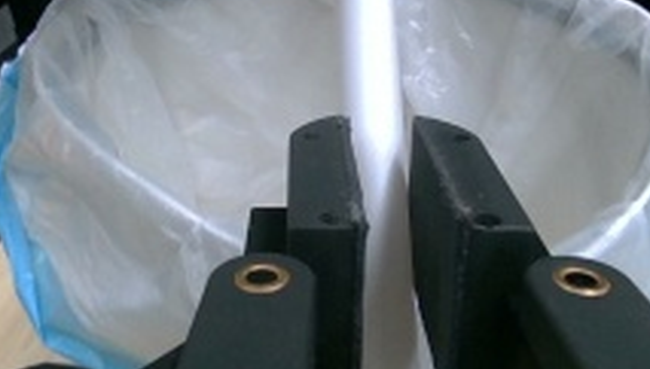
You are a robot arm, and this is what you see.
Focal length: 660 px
Question: The surface at (569, 181) is how far from the surface at (13, 35)? No need to be exact.
Answer: 187 centimeters.

Question: Which one is farther, camera-wise: the surface at (645, 89) or the surface at (138, 211)?
Answer: The surface at (645, 89).

Question: Compare the surface at (151, 291) with the surface at (569, 181): which one is closer to the camera?
Answer: The surface at (151, 291).

Question: Of the surface at (291, 324) and the surface at (544, 10), is the latter farther from the camera?
Answer: Yes.

Question: What's the distance to the surface at (13, 35) from the camera position? No need to be exact.
Answer: 181 centimeters.

